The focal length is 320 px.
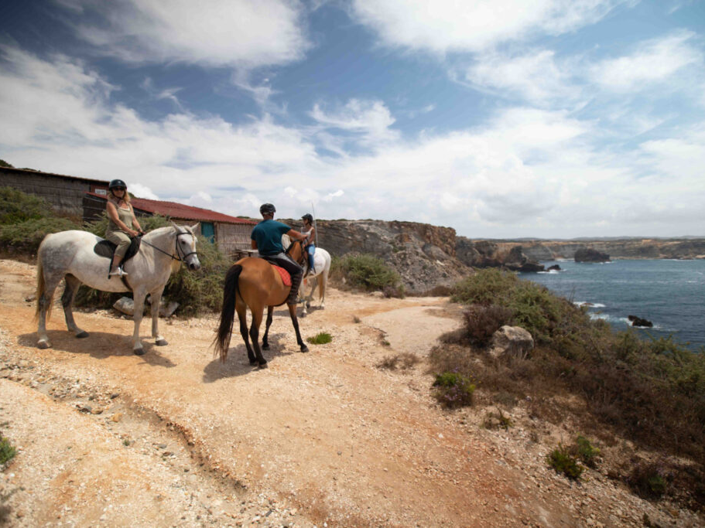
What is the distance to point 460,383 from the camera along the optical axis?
5.70 m

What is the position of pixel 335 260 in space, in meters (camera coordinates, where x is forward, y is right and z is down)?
(18.14, -0.94, -0.15)

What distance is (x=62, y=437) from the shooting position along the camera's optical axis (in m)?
3.11

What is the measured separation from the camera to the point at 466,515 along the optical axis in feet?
10.7

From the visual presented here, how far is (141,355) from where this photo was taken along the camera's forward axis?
5.17 metres

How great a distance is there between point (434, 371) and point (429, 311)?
12.9ft

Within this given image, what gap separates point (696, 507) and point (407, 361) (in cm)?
432

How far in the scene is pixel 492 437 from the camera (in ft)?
15.5

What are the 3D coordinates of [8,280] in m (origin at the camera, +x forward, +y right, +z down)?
(7.95, -8.41, 0.41)

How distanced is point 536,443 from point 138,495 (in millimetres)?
4964

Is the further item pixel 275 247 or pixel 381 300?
pixel 381 300

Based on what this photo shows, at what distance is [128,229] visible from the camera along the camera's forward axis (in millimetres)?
5133

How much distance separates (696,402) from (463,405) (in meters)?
4.24

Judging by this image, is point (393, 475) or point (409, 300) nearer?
point (393, 475)

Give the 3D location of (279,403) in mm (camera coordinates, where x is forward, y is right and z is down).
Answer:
(4329, -977, 1892)

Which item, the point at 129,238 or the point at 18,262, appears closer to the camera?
the point at 129,238

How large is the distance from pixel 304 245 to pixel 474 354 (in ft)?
14.9

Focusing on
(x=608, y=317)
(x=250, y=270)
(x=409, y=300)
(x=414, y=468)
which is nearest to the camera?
(x=414, y=468)

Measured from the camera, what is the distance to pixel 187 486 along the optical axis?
2983 millimetres

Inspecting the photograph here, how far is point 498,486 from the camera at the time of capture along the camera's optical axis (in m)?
3.83

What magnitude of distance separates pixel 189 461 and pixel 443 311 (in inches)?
329

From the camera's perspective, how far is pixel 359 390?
5.34 m

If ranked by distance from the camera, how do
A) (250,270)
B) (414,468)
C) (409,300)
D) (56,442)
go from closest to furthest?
(56,442) < (414,468) < (250,270) < (409,300)
